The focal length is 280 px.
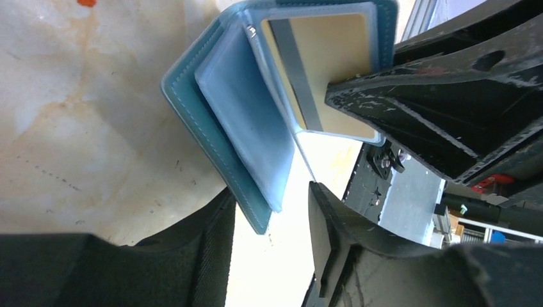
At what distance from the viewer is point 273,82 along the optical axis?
0.510 ft

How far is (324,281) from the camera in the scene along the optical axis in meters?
0.10

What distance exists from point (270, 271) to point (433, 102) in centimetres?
17.1

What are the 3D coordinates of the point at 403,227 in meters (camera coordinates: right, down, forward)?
(0.232, 0.135, 0.503)

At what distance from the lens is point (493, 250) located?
3.4cm

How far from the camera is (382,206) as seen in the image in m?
0.39

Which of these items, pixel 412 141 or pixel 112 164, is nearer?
pixel 112 164

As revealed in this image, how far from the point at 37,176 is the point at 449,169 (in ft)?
0.58

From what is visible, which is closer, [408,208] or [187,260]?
[187,260]

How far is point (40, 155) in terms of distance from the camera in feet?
0.33

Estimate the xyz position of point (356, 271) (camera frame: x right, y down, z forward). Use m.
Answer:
(0.020, 0.029, 0.068)

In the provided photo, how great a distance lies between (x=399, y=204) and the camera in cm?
46.3

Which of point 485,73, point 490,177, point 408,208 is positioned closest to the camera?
point 485,73

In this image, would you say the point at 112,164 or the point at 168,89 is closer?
the point at 168,89

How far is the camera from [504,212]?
145.93 inches

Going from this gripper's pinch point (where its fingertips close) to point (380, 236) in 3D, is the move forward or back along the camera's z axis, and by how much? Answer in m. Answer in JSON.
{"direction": "back", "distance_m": 0.064}

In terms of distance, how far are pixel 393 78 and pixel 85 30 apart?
0.420ft

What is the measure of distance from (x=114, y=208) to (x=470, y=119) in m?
0.16

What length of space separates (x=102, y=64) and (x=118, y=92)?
0.01 metres

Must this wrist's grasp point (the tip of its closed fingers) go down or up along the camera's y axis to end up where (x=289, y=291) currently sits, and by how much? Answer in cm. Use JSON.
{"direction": "down", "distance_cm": 10.5}

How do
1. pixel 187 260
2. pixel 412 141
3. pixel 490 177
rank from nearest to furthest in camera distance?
pixel 187 260 < pixel 490 177 < pixel 412 141

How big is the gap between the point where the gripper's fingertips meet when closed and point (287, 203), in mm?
81

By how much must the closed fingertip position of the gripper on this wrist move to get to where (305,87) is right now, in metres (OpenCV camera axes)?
(0.016, -0.057, 0.007)

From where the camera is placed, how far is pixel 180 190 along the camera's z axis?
0.15m

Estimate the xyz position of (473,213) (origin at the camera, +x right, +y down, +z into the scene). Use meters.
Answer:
(2.633, 0.799, 3.651)

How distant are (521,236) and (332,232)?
4128 mm

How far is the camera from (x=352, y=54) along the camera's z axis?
0.13 meters
